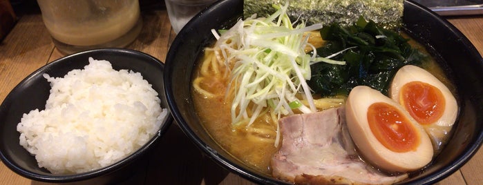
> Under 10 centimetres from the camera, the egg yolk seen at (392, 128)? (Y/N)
N
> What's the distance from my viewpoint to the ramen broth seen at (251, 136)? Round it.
28 centimetres
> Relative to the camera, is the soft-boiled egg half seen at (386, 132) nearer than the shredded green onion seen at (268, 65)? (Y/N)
Y
